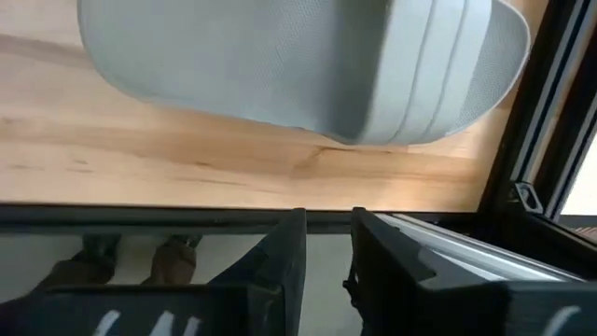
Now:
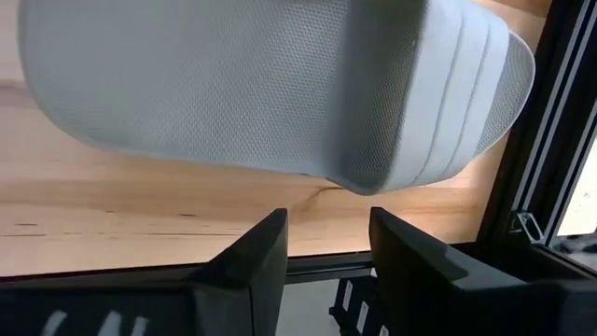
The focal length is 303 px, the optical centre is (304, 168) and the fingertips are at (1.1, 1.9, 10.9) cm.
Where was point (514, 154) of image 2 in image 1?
[515, 126]
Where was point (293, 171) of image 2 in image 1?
[290, 125]
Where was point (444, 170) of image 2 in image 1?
[425, 130]
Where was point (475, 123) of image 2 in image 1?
[457, 85]
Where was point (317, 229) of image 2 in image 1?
[319, 185]
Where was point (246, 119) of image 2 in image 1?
[251, 77]
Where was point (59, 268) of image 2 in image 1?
[105, 201]
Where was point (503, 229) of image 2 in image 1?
[502, 199]
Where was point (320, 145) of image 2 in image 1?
[313, 101]
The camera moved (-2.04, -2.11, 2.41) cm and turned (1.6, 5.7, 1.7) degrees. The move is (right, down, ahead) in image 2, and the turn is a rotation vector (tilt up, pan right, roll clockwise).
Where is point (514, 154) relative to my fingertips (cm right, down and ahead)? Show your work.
Match in image 1: (515, 126)
Lens distortion: small
With the camera's turn undone = (515, 126) rotated by (-1.6, -5.7, -1.7) degrees = (471, 131)
Parallax in x = 471 - 514 = -43 px
Pixels from centre = 471 - 304 = 167 px
Depth = (focal length * move right - pixels from centre * move ahead) / parallax = (303 * (-2.04) - 167 * 2.41) / (-43) = (-618.12 - 402.47) / (-43) = -1020.59 / (-43) = 23.7 cm
Right of the camera: about 16.6 cm
Down from the camera: about -1.1 cm
Offset = (right, down, depth) - fingertips = (16.6, -1.1, 23.7) - (1.1, 1.9, 10.9) = (15.5, -3.0, 12.8) cm
Is that point where the fingertips would close? no
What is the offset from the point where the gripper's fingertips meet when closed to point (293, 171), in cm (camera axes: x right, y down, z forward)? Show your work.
Match in image 1: (290, 125)
Lens distortion: small
With the camera's turn undone = (290, 125) rotated by (-1.6, -5.7, -1.7) degrees = (259, 134)
Parallax in y = 134 - 171 = -37 px
Pixels from centre = 134 - 168 = -34 px
Depth = (focal length * move down - pixels from centre * move ahead) / parallax = (303 * (-2.11) - (-34) * 2.41) / (-37) = (-639.33 - (-81.94)) / (-37) = -557.39 / (-37) = 15.1 cm
Right of the camera = (x - centre x) * depth / focal length = (293 - 304) * 15.1 / 303 = -0.5 cm
Down from the camera = (y - centre y) * depth / focal length = (171 - 168) * 15.1 / 303 = 0.1 cm
Offset = (right, down, depth) - fingertips = (-0.5, 0.1, 15.1) - (1.1, 1.9, 10.9) = (-1.6, -1.8, 4.2) cm
Is that point where the fingertips would close? no
